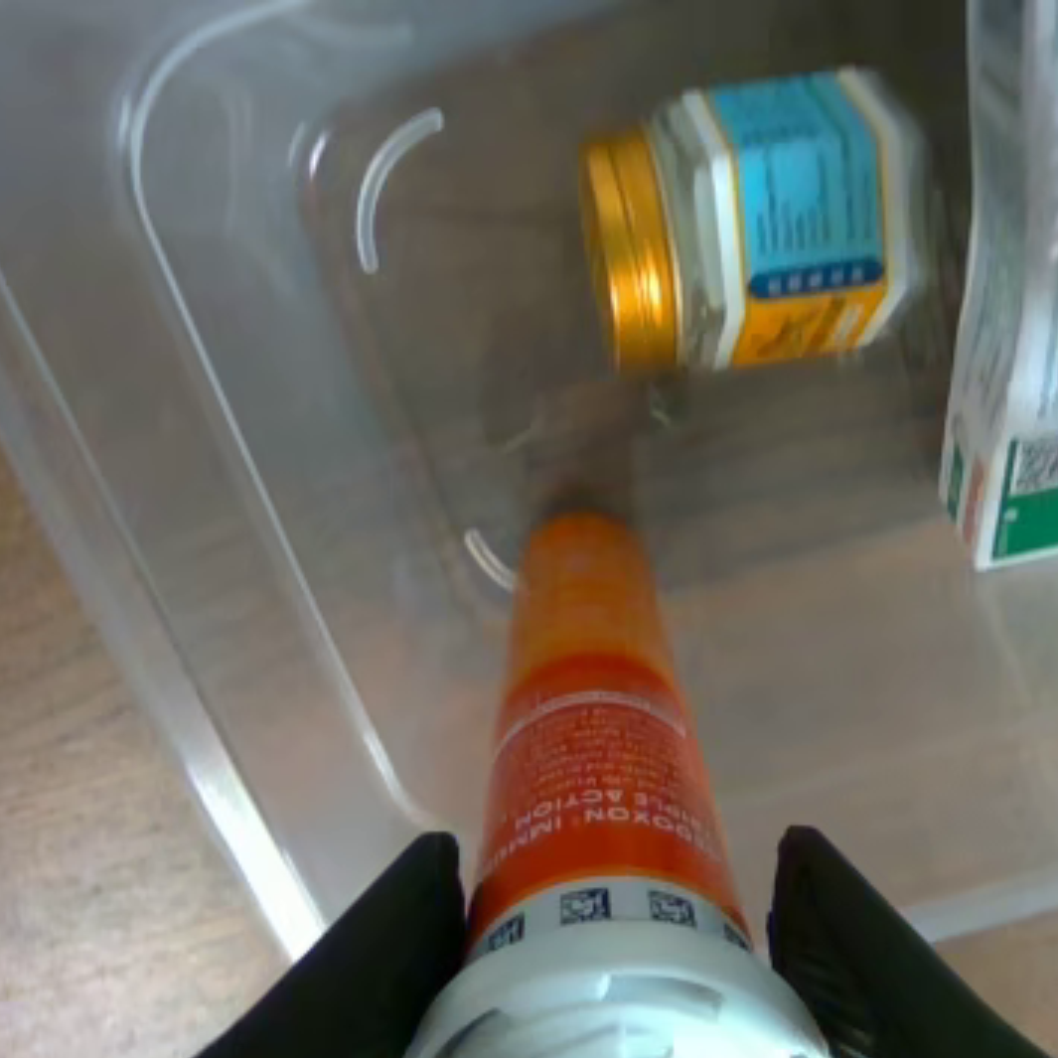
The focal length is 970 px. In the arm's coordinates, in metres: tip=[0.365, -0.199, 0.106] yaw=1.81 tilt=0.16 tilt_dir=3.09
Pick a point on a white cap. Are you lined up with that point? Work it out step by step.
White cap: pixel (621, 996)
Where the gripper would land: (605, 651)
Error right in the image ~ -0.001 m
Error up in the image ~ 0.006 m, ignoring height (the point only appears below the landing spot because of the viewpoint)
Image right, in the arm's axes = (cos(yaw), sin(yaw)) = (cos(1.81), sin(1.81)) = (-0.237, 0.972)
Image up, in the arm's axes = (-sin(yaw), cos(yaw)) = (-0.972, -0.237)
Move = error right * image right + error up * image up = -0.001 * (-0.237, 0.972) + 0.006 * (-0.972, -0.237) = (-0.006, -0.002) m
Target = tip + move = (0.365, -0.199) + (-0.006, -0.002) = (0.359, -0.201) m
Distance to move = sqrt((-0.006)**2 + (-0.002)**2) = 0.006 m
Lined up (within 0.02 m)? 0.006 < 0.02, so yes
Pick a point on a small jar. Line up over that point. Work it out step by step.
Small jar: pixel (755, 195)
Where the gripper would land: (605, 651)
Error right in the image ~ 0.022 m
Error up in the image ~ 0.067 m
Image right, in the arm's axes = (cos(yaw), sin(yaw)) = (cos(1.81), sin(1.81)) = (-0.237, 0.972)
Image up, in the arm's axes = (-sin(yaw), cos(yaw)) = (-0.972, -0.237)
Move = error right * image right + error up * image up = 0.022 * (-0.237, 0.972) + 0.067 * (-0.972, -0.237) = (-0.070, 0.006) m
Target = tip + move = (0.365, -0.199) + (-0.070, 0.006) = (0.295, -0.193) m
Distance to move = sqrt((-0.070)**2 + 0.006**2) = 0.070 m
Already lined up (within 0.02 m)? 0.070 >= 0.02, so no
